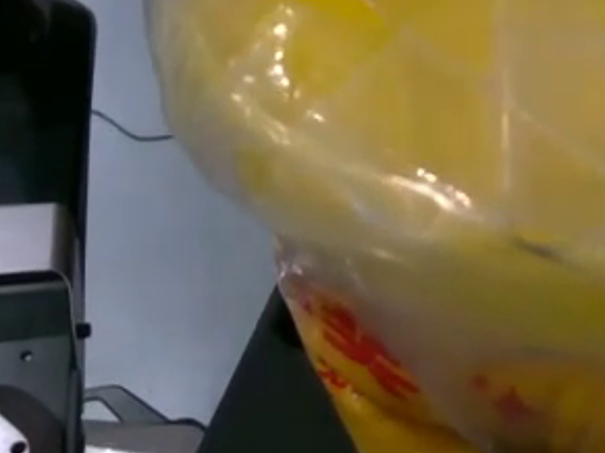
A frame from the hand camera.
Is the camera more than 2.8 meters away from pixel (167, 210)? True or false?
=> false
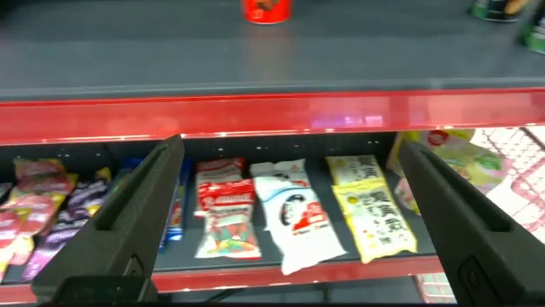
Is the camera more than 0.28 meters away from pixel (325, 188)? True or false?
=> true
